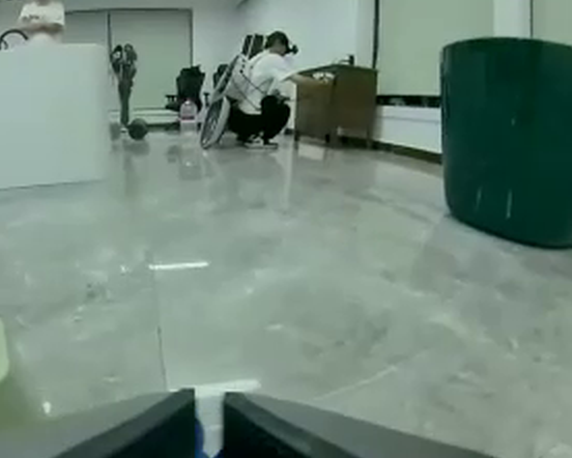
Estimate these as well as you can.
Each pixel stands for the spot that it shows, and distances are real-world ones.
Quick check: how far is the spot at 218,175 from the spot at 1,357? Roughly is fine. 122 cm
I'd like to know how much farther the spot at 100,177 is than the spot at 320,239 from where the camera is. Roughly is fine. 43 cm
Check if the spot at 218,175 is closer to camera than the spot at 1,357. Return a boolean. false
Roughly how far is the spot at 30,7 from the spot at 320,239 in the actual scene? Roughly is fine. 368 cm
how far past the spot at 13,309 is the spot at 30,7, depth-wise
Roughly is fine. 174 cm
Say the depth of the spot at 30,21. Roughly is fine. 206 cm
